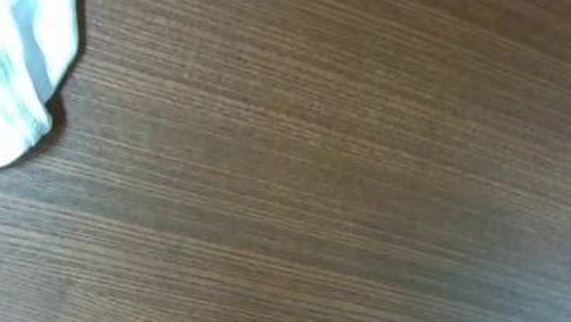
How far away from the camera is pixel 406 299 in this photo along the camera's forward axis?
0.257 metres

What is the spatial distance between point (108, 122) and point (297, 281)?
0.116 m

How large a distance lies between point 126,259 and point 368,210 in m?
0.119

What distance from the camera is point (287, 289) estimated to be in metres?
0.248

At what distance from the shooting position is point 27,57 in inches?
8.79

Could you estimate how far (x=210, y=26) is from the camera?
0.247 m

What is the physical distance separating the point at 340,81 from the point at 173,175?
0.092 metres

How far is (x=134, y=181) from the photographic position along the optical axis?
238 millimetres

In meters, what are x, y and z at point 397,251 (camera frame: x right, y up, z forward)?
(0.056, -0.046, 0.257)

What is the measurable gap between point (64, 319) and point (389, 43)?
0.204 meters

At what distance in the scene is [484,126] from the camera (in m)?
0.268

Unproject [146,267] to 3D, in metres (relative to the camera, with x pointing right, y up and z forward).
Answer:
(-0.065, -0.050, 0.237)

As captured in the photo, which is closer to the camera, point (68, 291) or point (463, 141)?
point (68, 291)

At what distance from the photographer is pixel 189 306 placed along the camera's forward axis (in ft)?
0.786

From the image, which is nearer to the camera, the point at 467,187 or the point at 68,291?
the point at 68,291

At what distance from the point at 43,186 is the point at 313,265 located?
0.131 metres

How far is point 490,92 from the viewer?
26.9cm

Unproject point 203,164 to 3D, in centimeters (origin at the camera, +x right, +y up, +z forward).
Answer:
(-3.8, -0.2, 24.4)

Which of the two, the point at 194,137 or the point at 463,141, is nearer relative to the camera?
the point at 194,137

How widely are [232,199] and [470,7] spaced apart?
155 millimetres

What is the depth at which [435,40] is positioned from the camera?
0.869ft
